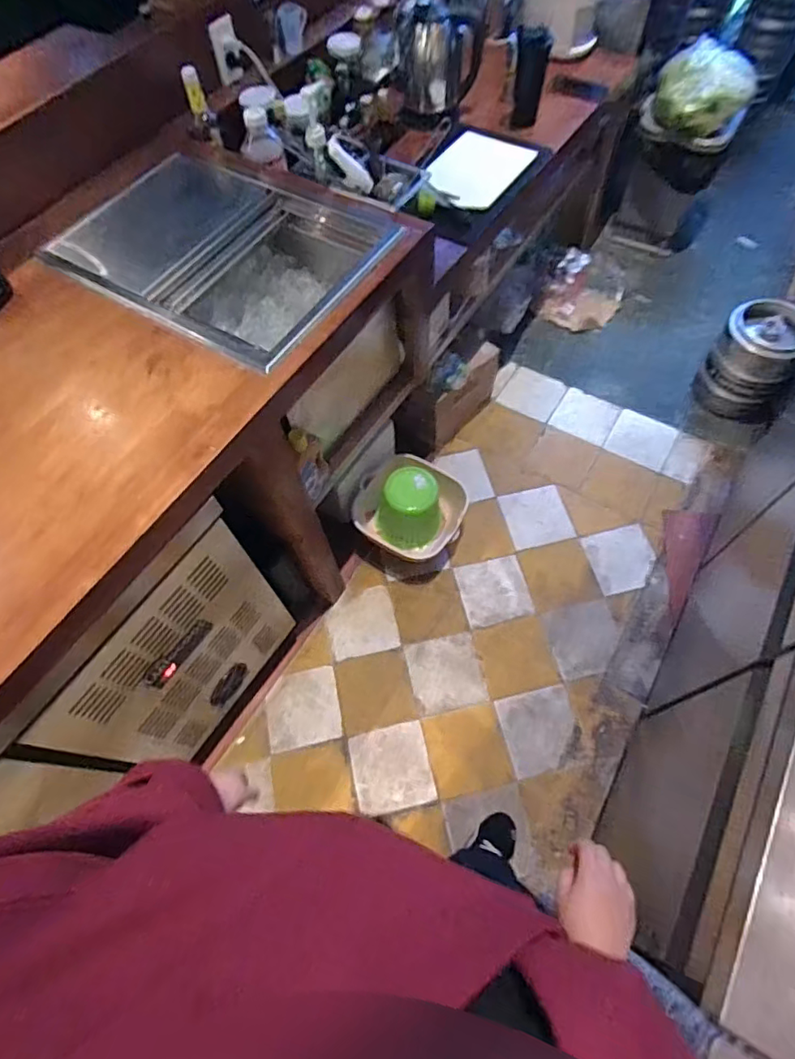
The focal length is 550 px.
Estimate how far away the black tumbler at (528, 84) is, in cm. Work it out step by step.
Edge pixels: (535, 27), (528, 128)
True size ≈ 25.5 cm
Size in pixels = √((535 - 528)² + (128 - 27)²) = 101 px
Depth = focal length · true size / size in pixels = 550 · 25.5 / 101 = 138.9 cm
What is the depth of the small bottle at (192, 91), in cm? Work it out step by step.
Edge pixels: (186, 64), (201, 117)
True size ≈ 11.9 cm
Size in pixels = √((201 - 186)² + (117 - 64)²) = 55 px
Depth = focal length · true size / size in pixels = 550 · 11.9 / 55 = 119.0 cm
